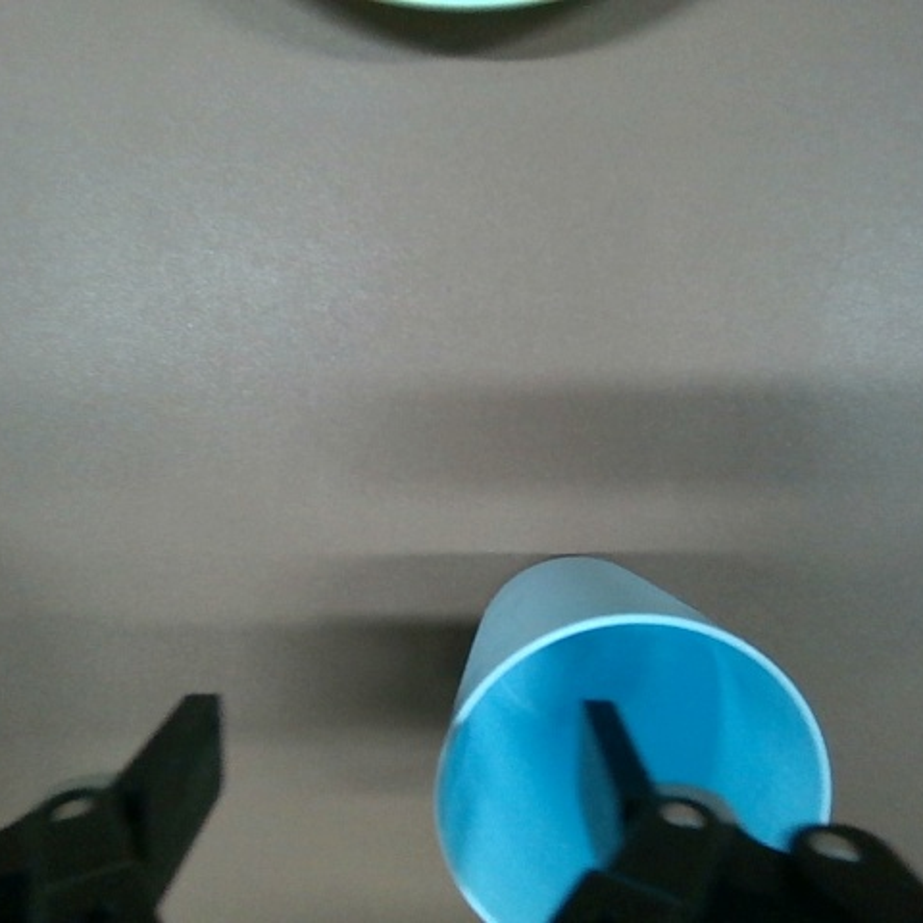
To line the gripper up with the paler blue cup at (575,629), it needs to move 3 cm right.
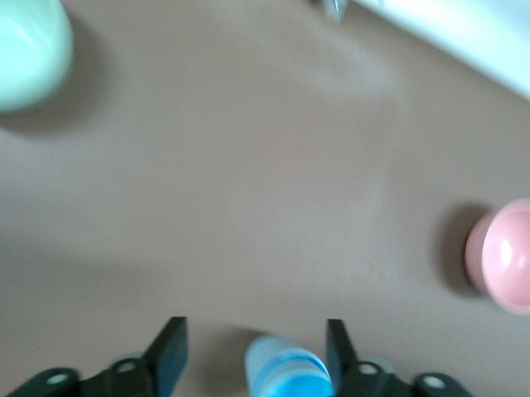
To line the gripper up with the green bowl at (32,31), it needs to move 21 cm left.
